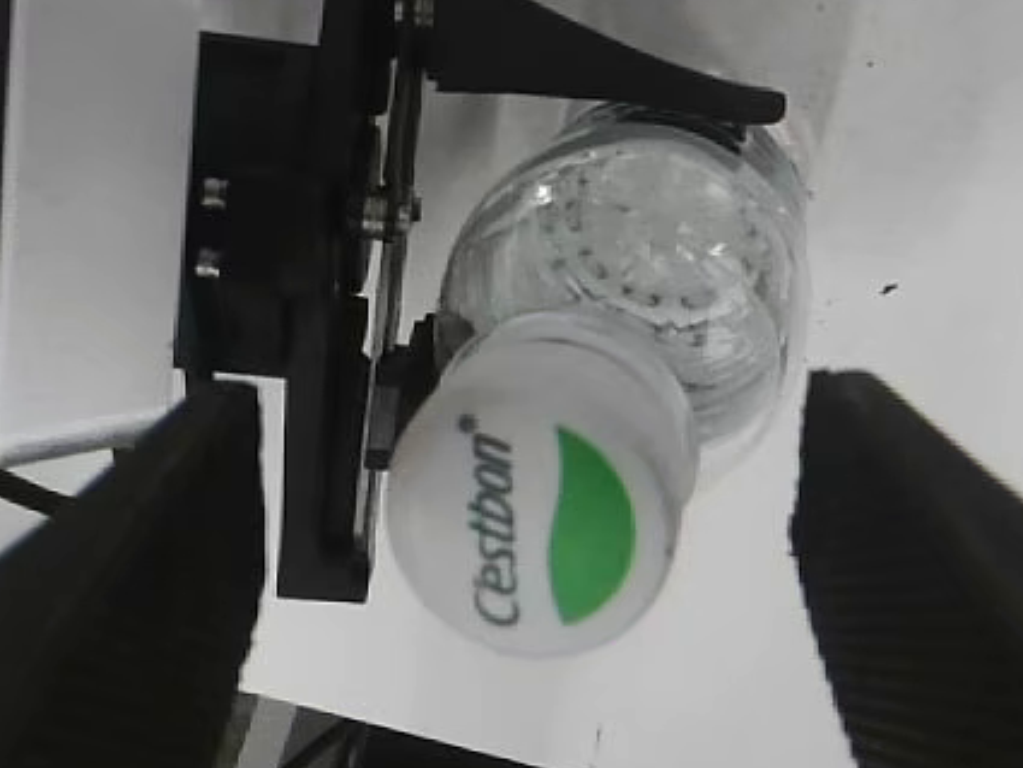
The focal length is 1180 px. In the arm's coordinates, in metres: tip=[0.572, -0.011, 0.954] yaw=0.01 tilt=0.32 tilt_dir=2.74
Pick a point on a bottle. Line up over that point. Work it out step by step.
Bottle: pixel (648, 273)
Going straight down, the gripper lands at: (534, 463)
Offset right in the picture ~ 0.002 m
Offset up in the picture ~ 0.001 m
Picture right, in the arm's axes = (cos(yaw), sin(yaw)) = (cos(0.01), sin(0.01)) = (1.000, 0.010)
Picture up, in the arm's axes = (-sin(yaw), cos(yaw)) = (-0.010, 1.000)
Move = offset right * picture right + offset up * picture up = 0.002 * (1.000, 0.010) + 0.001 * (-0.010, 1.000) = (0.002, 0.001) m
New position = tip + move = (0.572, -0.011) + (0.002, 0.001) = (0.574, -0.010) m
Length of the move = sqrt(0.002**2 + 0.001**2) = 0.002 m
Lined up before the move (within 0.02 m)? 0.002 < 0.02, so yes
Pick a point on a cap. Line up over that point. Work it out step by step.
Cap: pixel (542, 506)
Going straight down, the gripper lands at: (534, 463)
Offset right in the picture ~ 0.003 m
Offset up in the picture ~ -0.001 m
Picture right, in the arm's axes = (cos(yaw), sin(yaw)) = (cos(0.01), sin(0.01)) = (1.000, 0.010)
Picture up, in the arm's axes = (-sin(yaw), cos(yaw)) = (-0.010, 1.000)
Move = offset right * picture right + offset up * picture up = 0.003 * (1.000, 0.010) + (-0.001) * (-0.010, 1.000) = (0.003, -0.001) m
New position = tip + move = (0.572, -0.011) + (0.003, -0.001) = (0.575, -0.012) m
Length of the move = sqrt(0.003**2 + (-0.001)**2) = 0.003 m
Lined up before the move (within 0.02 m)? 0.003 < 0.02, so yes
